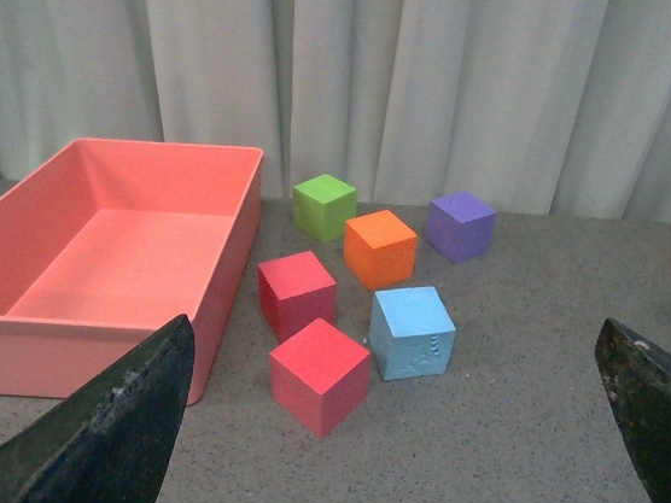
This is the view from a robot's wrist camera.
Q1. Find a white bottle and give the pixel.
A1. no white bottle in this image

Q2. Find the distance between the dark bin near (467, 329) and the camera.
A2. no dark bin in this image

